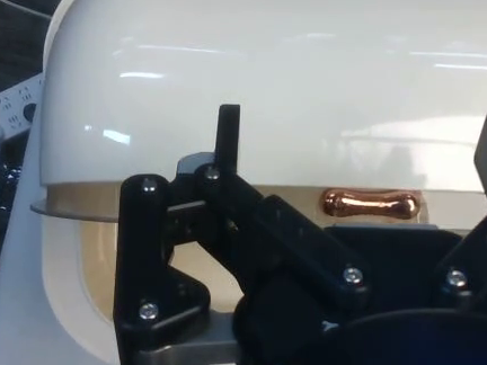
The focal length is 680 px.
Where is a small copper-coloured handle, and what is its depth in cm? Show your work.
Location: (339, 202)
Opposite edges: (321, 202), (419, 205)
Size in the image = √((419 − 321)² + (205 − 202)²) = 98 px
Real size ≈ 4.4 cm
Distance = focal length × real size ÷ size in the image = 680 × 4.4 ÷ 98 = 30.5 cm
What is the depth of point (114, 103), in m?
0.32
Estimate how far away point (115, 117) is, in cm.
31.4
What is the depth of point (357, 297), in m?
0.14
